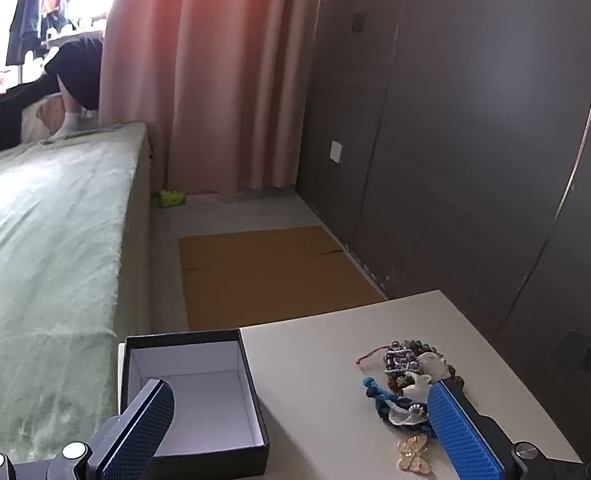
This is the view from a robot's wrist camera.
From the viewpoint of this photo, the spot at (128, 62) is 119.8 centimeters away.
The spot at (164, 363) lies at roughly 26.8 centimeters from the camera.
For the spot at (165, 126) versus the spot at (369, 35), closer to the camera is the spot at (369, 35).
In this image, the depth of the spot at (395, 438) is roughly 24.8 centimeters.
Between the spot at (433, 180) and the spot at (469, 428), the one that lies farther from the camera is the spot at (433, 180).
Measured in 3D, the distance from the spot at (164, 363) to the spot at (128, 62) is 147.9 centimeters.
